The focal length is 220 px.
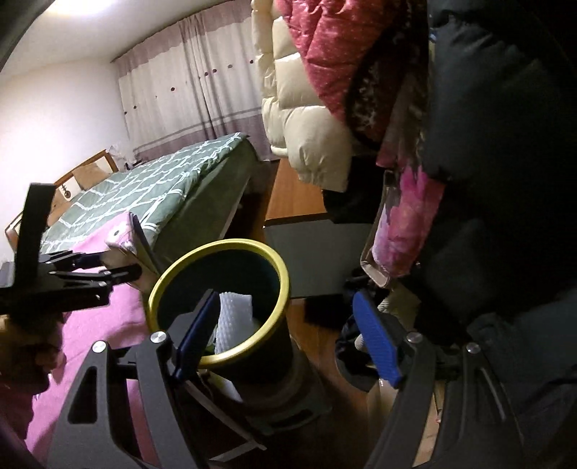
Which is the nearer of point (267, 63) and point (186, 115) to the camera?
point (267, 63)

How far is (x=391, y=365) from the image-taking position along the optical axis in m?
0.06

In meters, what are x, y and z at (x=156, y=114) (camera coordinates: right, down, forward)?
(-1.929, -1.826, 2.522)

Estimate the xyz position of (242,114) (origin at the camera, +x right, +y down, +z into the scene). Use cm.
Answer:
(-56.9, -161.6, 257.5)

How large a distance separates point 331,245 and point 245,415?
0.57 m

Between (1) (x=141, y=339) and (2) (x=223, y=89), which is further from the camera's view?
(2) (x=223, y=89)

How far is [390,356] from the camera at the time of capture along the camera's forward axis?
0.07 metres

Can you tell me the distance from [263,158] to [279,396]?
2821 millimetres

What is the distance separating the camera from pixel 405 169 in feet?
0.66

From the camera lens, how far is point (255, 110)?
2.54 meters

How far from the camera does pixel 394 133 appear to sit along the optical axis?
0.21 m

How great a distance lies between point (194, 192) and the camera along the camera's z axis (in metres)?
1.12

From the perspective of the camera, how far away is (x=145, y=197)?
1.15 metres

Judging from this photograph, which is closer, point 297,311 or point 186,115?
point 297,311

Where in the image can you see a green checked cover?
(144, 184)

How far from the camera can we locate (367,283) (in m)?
0.70

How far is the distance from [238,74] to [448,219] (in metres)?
3.04

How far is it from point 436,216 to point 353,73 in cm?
16.8
